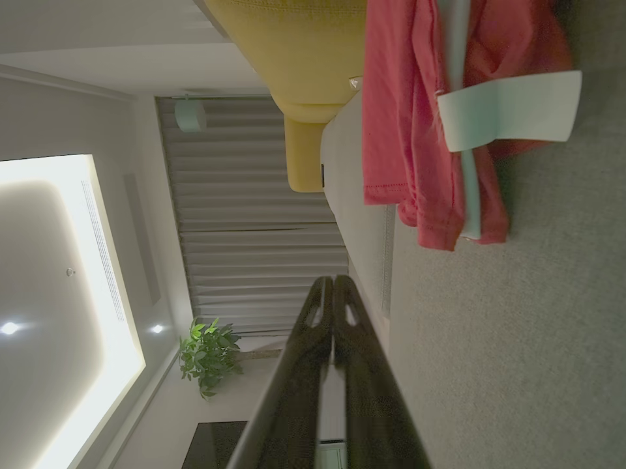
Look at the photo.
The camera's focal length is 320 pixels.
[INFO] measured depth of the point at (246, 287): 13.8 ft
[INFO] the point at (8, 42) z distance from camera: 5.6 ft
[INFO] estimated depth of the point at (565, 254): 0.4 ft
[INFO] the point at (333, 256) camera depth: 13.5 ft
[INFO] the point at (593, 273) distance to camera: 0.4 ft
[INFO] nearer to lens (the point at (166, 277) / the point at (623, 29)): The point at (623, 29)
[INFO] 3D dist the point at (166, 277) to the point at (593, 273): 14.8 ft
